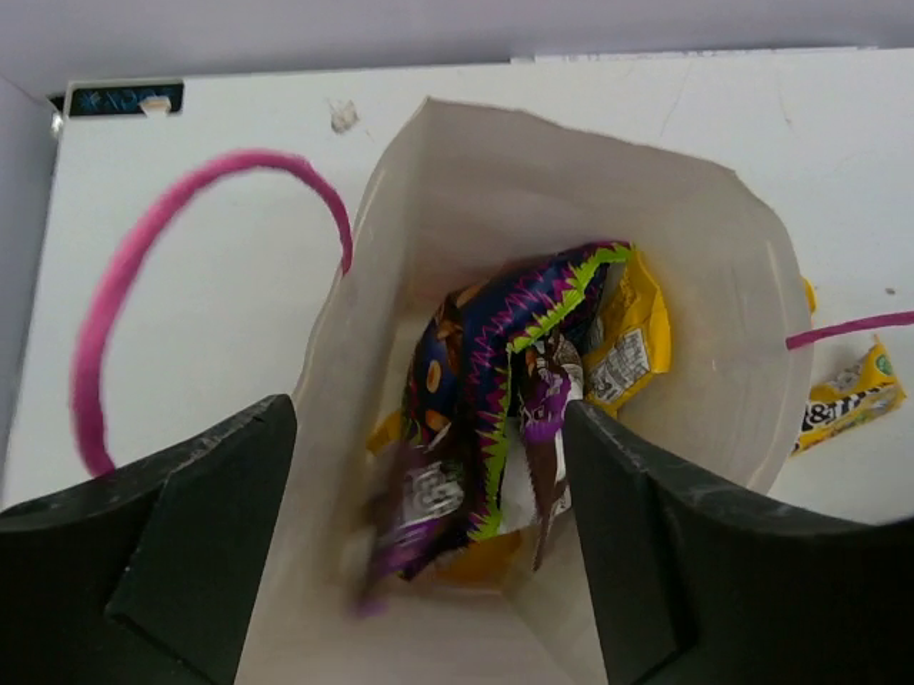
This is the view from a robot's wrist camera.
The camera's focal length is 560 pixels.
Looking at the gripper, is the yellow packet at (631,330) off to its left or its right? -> right
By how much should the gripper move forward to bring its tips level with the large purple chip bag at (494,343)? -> about 9.0 centimetres
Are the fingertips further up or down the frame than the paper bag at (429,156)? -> down
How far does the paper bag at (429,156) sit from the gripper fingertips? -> about 12.3 centimetres
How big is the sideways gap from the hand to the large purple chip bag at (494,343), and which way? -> 2.8 centimetres right
